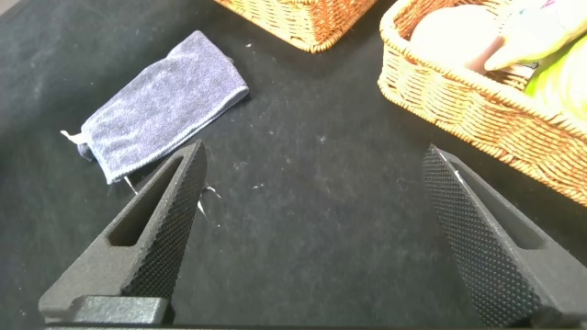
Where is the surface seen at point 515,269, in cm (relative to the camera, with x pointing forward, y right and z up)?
(6.7, 5.0, -2.4)

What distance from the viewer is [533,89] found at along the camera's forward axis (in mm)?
205

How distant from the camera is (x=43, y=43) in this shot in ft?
1.505

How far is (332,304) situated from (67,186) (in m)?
0.305

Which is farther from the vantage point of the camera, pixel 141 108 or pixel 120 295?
pixel 141 108

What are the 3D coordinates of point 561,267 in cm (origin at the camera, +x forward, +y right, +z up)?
(6.7, 6.1, -2.3)

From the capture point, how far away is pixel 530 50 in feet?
0.631

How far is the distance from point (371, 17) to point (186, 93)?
0.216m

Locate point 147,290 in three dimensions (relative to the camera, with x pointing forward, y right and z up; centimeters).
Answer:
(7.8, -3.9, -3.3)

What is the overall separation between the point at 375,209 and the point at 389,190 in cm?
2.0

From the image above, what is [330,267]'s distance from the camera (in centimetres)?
22.9

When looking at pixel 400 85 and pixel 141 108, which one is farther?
pixel 141 108

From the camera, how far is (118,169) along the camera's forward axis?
0.969ft

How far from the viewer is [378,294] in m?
0.213

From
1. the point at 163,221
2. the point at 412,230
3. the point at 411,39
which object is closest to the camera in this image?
the point at 163,221

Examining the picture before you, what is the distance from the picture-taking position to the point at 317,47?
31.8 centimetres

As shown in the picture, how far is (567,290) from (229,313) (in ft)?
0.723

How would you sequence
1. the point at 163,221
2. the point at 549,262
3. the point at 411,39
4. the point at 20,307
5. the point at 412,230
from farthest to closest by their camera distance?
the point at 20,307
the point at 411,39
the point at 412,230
the point at 163,221
the point at 549,262

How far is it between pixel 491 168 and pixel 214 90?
0.261 m

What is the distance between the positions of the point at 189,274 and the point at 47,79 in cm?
37.2

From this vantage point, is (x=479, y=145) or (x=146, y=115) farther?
(x=146, y=115)

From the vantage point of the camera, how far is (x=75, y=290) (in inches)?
2.67

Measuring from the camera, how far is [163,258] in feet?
0.288
